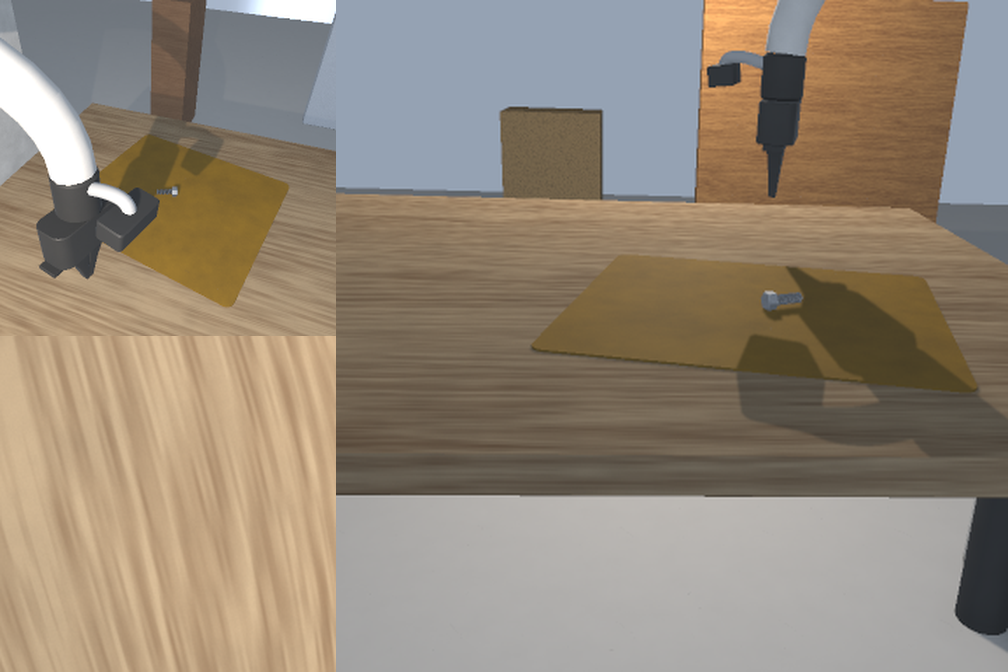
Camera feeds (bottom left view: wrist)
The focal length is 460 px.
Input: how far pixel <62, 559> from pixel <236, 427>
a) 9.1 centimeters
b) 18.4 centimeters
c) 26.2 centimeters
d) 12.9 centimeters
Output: a
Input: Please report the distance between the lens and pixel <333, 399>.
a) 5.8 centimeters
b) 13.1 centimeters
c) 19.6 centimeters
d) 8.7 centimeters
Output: c
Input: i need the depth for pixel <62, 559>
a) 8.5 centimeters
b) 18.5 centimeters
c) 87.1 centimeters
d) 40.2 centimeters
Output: b
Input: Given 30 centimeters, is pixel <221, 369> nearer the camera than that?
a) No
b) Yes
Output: b
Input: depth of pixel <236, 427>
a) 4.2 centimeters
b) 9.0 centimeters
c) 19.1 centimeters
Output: c
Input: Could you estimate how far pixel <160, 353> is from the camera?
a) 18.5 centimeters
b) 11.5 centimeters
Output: a
